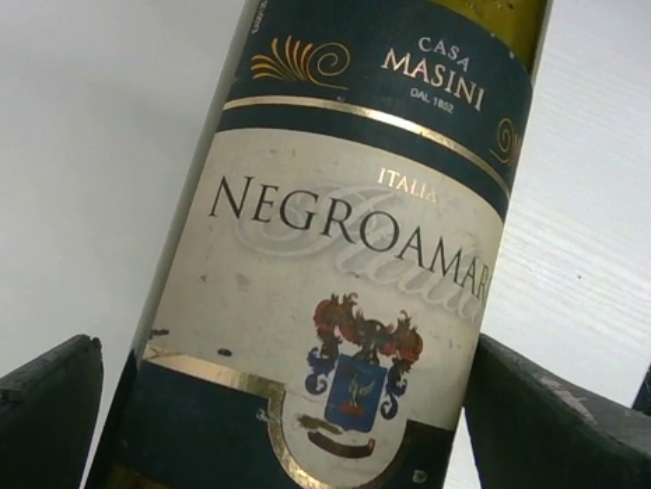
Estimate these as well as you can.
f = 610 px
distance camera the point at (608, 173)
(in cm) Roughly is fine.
~31 centimetres

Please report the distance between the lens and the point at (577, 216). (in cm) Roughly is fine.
~31 centimetres

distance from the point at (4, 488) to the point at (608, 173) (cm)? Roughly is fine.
~30 centimetres

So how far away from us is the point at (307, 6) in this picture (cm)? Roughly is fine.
~12 centimetres

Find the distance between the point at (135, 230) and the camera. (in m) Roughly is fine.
~0.30 metres

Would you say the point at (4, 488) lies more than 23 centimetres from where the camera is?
nope

